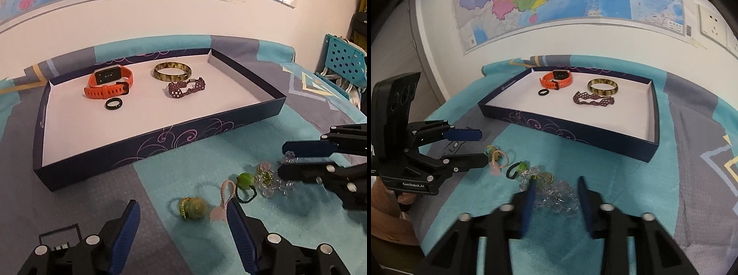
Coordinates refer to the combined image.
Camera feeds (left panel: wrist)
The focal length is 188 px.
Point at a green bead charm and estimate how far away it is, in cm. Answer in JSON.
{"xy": [195, 207], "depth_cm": 13.4}
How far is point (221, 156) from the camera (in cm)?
18.0
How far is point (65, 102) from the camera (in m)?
0.220
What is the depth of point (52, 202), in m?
0.130
